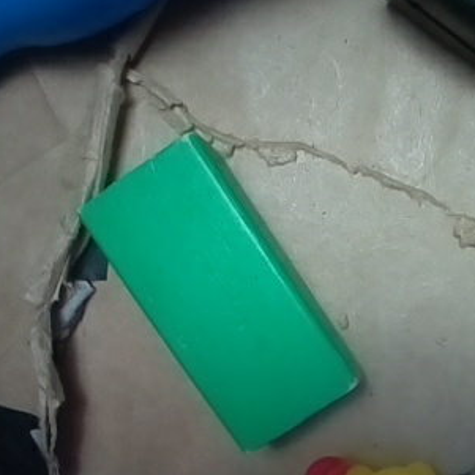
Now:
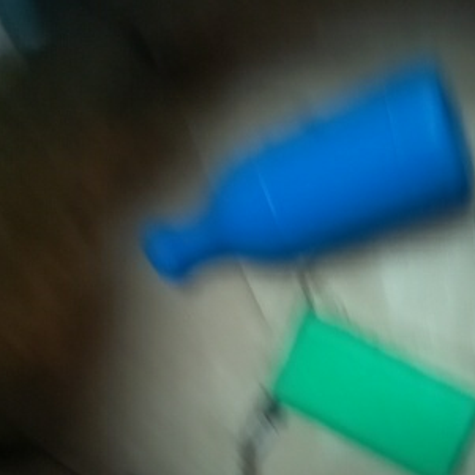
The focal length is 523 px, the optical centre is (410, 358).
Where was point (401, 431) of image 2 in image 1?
[281, 278]
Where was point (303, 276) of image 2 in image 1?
[117, 58]
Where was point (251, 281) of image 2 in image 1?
[40, 74]
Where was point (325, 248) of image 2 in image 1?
[142, 0]
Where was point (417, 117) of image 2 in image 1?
out of view
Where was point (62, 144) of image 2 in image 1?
out of view
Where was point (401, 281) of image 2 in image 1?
[268, 59]
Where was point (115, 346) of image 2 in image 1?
out of view
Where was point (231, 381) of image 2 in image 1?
[24, 228]
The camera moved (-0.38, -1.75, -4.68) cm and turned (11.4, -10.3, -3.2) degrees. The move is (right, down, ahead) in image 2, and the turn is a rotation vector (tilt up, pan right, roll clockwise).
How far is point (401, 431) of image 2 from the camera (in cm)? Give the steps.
Same point in image 1: (281, 278)
Lens distortion: small
With the camera's turn undone = (281, 278) rotated by (-11.4, 10.3, 3.2) degrees = (380, 379)
Disparity in y = 379 − 431 = -52 px
Pixels from centre = 379 − 358 = 21 px
Depth = (focal length × move down − pixels from centre × move ahead) / disparity = (523 × (-1.75) − 21 × (-4.68)) / (-52) = (-915.25 − (-98.28)) / (-52) = -816.97 / (-52) = 15.7 cm
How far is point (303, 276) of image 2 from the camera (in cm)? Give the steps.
Same point in image 1: (117, 58)
Lens distortion: too large to triangulate
Depth ≈ 17.5 cm
